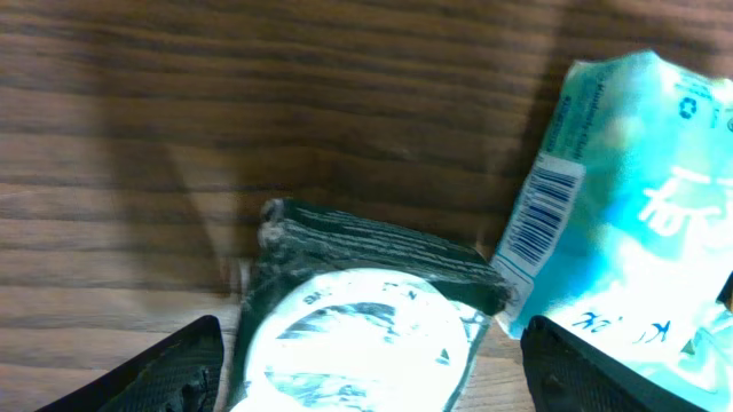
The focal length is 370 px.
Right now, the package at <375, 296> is 16 mm from the gripper tips.
